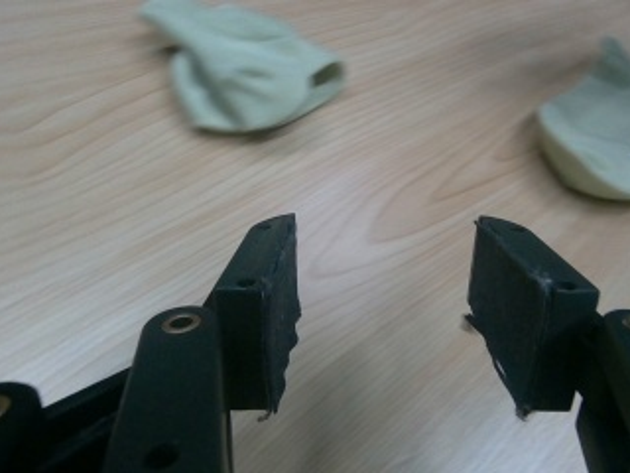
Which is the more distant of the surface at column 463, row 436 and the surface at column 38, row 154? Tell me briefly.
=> I'd go with the surface at column 38, row 154.
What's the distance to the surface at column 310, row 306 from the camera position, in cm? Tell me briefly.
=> Roughly 14.2 cm.
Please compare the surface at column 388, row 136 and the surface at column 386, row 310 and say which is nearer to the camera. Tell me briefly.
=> The surface at column 386, row 310 is nearer the lens.
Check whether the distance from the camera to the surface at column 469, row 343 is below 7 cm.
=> No
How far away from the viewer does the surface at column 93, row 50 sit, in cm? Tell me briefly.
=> 21.0 cm or so.
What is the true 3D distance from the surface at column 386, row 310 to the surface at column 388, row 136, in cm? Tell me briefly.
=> Roughly 9.3 cm.
